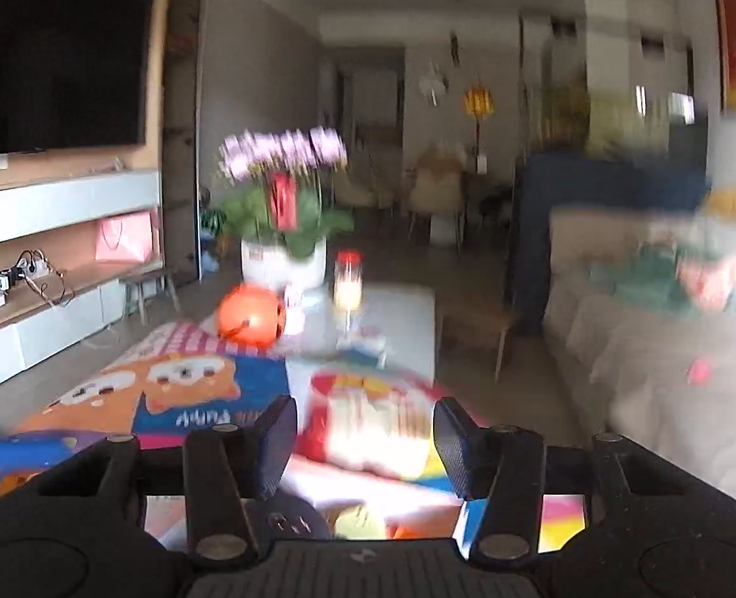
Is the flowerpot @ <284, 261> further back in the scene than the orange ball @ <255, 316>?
yes
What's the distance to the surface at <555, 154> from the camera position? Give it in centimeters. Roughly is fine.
roughly 197 cm
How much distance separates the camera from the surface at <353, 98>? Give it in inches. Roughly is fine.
roughly 218 in
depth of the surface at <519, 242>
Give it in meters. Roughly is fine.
roughly 2.15 m
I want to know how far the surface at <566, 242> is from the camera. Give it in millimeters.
roughly 1858 mm
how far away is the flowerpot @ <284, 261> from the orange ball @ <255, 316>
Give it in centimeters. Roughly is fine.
roughly 34 cm
